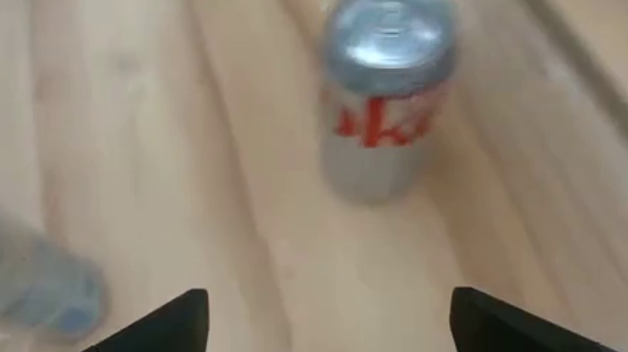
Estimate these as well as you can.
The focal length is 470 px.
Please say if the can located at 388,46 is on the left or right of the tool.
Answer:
Right.
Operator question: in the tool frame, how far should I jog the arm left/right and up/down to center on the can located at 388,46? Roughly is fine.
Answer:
3 cm right / 6 cm up.
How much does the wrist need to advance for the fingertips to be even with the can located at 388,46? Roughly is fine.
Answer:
12 cm.
